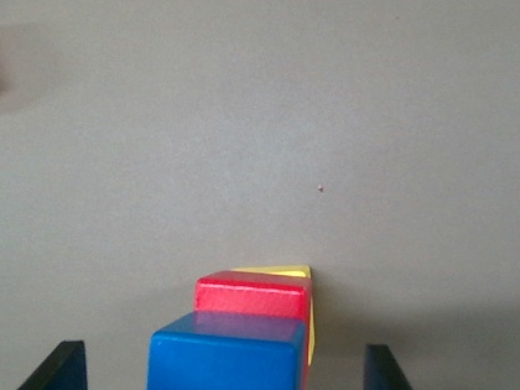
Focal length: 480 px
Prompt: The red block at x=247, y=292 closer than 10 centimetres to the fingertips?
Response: yes

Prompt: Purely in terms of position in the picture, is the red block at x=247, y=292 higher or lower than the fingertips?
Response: higher

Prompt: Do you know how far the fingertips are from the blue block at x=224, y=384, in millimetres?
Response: approximately 13 millimetres

